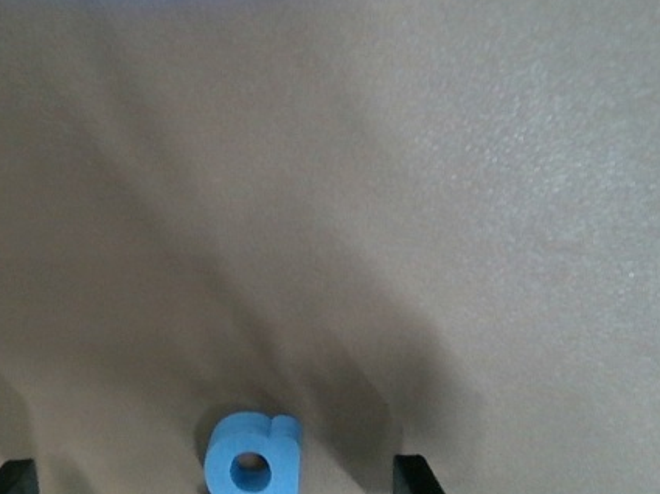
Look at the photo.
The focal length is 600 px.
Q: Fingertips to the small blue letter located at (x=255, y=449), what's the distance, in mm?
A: 23 mm
